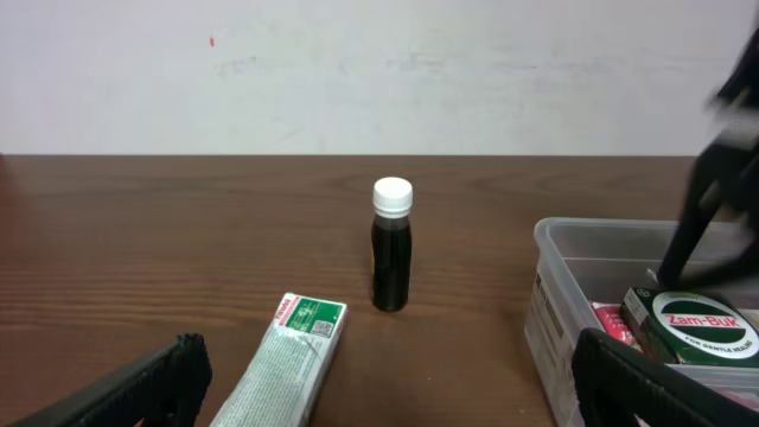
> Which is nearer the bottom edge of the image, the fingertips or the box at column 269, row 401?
The box at column 269, row 401 is closer to the bottom edge than the fingertips.
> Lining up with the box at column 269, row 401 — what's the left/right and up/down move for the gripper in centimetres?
Depth aside, aligning with the box at column 269, row 401 needs a move of 6.8 cm to the left and 12.8 cm down.
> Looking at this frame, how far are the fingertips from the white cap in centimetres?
The Euclidean distance from the gripper fingertips to the white cap is 19.9 cm.
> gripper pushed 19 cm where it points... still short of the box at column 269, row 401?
No
